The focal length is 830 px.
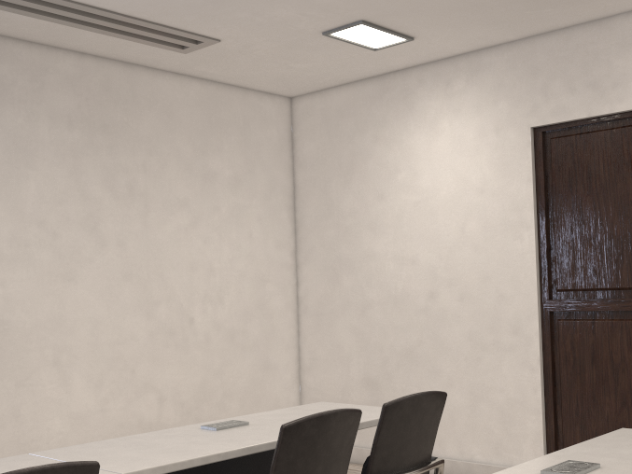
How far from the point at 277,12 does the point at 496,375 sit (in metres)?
2.72

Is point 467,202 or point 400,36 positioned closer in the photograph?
point 400,36

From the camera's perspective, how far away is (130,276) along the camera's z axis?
5.63 metres

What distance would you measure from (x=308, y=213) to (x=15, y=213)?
2416mm

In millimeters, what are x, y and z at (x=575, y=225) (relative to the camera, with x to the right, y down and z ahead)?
(1637, -74, 5188)

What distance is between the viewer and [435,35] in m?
5.32

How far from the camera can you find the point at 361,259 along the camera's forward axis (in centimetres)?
632

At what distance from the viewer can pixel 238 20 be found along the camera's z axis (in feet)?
16.2

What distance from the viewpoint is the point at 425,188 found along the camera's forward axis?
5.93 metres

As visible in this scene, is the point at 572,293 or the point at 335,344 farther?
the point at 335,344

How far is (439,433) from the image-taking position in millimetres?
5789

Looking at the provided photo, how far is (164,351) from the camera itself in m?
5.79

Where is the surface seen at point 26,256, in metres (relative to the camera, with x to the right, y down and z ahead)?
(-1.77, 0.12, 5.10)

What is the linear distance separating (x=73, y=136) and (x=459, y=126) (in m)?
2.59

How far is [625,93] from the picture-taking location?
495 cm

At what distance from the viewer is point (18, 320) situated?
16.5ft

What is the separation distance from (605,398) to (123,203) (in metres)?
3.37

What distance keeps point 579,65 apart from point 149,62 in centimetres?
284

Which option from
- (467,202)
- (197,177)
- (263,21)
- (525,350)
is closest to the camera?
(263,21)

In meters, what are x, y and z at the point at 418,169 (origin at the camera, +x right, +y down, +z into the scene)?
(0.74, -0.49, 5.98)

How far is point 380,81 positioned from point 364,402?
7.98 feet

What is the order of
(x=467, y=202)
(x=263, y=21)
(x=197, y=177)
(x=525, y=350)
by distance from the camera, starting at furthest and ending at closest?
(x=197, y=177) > (x=467, y=202) > (x=525, y=350) > (x=263, y=21)

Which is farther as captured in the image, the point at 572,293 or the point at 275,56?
the point at 275,56
